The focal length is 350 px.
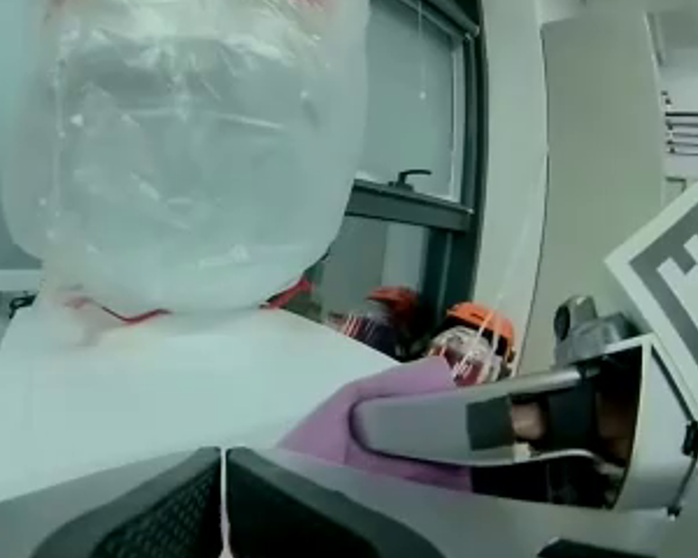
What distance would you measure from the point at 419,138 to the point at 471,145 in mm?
277

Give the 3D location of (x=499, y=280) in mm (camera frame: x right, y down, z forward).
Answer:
(583, 4, 1419)

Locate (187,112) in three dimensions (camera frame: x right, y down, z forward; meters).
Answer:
(-0.071, -0.081, 0.144)

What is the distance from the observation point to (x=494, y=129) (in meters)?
1.409

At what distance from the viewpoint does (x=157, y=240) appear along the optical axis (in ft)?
0.496

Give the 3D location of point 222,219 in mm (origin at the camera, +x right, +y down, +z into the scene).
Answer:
(-62, -31, 167)

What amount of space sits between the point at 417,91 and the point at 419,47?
18.4 cm

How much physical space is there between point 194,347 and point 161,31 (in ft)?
0.602

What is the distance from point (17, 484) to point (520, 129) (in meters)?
1.628

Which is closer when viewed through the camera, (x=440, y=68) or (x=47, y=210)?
(x=47, y=210)

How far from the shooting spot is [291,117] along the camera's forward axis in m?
0.182

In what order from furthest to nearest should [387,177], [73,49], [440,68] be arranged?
1. [440,68]
2. [387,177]
3. [73,49]

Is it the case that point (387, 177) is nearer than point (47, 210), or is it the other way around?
point (47, 210)

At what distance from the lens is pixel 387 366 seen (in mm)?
278

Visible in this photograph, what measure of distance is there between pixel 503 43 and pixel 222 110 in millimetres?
1643

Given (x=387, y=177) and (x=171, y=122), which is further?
(x=387, y=177)

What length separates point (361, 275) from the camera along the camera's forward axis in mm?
1629

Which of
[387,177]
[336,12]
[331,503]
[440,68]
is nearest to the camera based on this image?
[331,503]

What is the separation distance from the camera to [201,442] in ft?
0.442

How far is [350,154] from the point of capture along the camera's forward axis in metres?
0.245

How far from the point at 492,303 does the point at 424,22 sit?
110.1 cm

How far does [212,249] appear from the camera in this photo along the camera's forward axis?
17.1cm

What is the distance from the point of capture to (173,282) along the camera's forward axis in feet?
0.559
